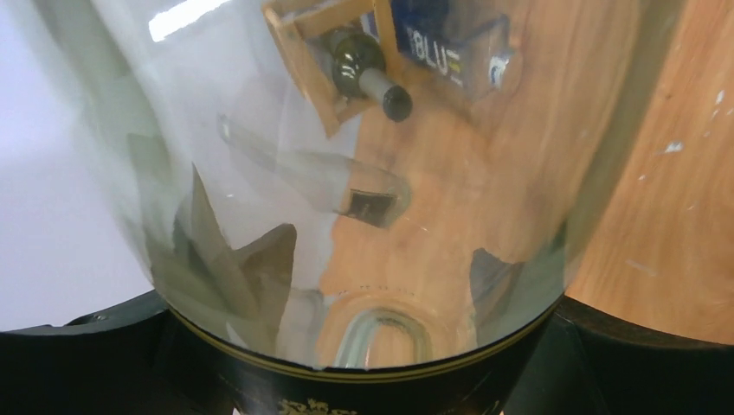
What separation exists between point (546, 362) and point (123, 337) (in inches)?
3.45

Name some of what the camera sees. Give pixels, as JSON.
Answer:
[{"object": "blue box", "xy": [437, 51]}]

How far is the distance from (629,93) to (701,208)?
0.360 feet

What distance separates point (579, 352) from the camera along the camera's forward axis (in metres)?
0.073

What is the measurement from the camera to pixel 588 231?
0.320m

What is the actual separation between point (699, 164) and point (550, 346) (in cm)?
27.1

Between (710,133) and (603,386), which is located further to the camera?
(710,133)

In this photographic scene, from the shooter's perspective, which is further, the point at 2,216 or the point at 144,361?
the point at 2,216

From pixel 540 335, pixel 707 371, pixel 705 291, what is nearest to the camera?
pixel 707 371

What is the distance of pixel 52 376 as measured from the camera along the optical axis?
5.1cm

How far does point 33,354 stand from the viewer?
0.047 m

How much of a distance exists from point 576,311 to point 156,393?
0.303 feet

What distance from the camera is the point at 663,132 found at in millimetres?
286

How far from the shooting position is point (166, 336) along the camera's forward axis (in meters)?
0.076

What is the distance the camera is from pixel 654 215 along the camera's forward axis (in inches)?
11.06

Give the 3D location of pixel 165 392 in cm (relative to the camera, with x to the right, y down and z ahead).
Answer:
(-4.2, 3.7, 7.5)

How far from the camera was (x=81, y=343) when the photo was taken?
0.053 metres

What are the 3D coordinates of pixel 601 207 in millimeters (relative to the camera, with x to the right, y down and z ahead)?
(192, -3, 314)
